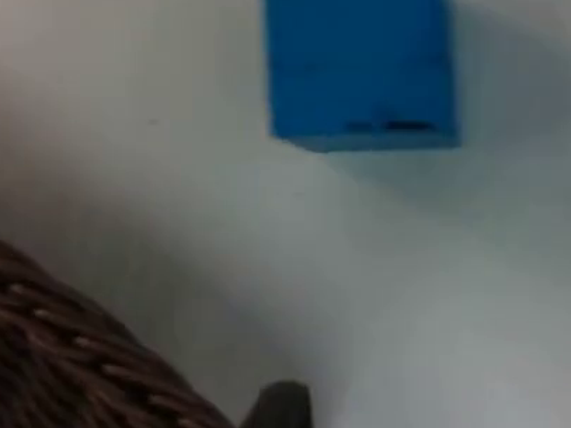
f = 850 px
Of the blue cube near column 359, row 47 and the point at column 9, row 103, nearest the camera position is the blue cube near column 359, row 47.
Measured from the camera, the point at column 292, row 202 is 278mm away.
The point at column 487, row 358 lies at roughly 260mm from the camera.
Along the camera's viewing axis, the point at column 407, row 295 is 267mm out.
